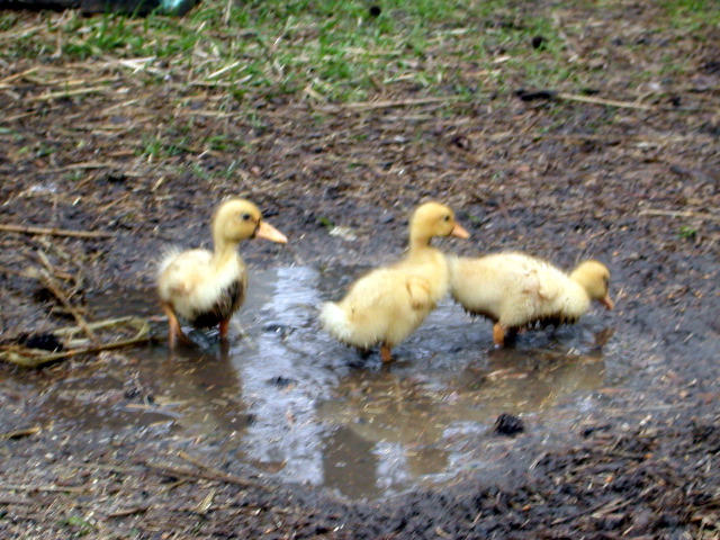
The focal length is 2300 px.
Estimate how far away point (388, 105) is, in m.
3.799
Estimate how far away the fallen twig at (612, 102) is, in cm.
380.9
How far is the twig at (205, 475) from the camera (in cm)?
255.9
